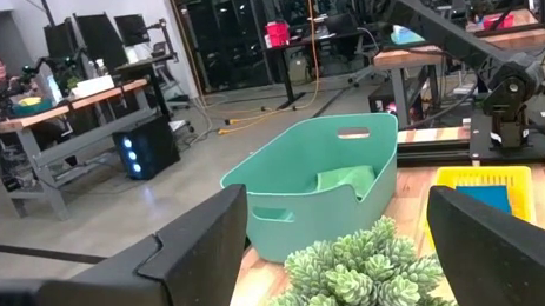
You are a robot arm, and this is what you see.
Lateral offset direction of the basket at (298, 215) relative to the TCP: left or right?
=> Left.
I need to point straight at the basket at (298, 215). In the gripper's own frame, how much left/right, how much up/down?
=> Left by 2.1 centimetres / down by 17.8 centimetres.
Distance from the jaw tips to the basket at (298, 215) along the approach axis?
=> About 28.0 centimetres.
